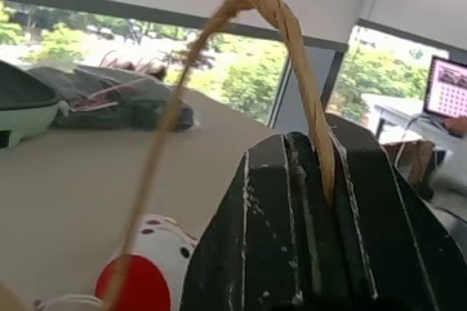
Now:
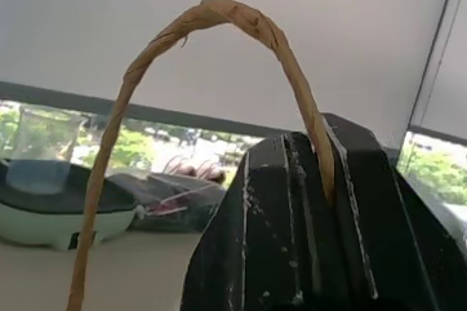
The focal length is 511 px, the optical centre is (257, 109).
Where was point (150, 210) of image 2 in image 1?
[75, 106]
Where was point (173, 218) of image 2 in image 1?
[103, 114]
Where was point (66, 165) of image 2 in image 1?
out of view
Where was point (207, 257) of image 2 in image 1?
on the gripper
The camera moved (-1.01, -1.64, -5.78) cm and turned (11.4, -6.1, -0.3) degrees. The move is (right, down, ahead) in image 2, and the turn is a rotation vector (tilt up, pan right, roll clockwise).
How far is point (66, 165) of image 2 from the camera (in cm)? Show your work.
In image 1: out of view, so can't triangulate
Estimated depth ≈ 65.4 cm
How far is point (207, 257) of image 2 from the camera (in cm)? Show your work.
In image 1: it moves with the camera, so can't triangulate
Estimated depth ≈ 6.6 cm
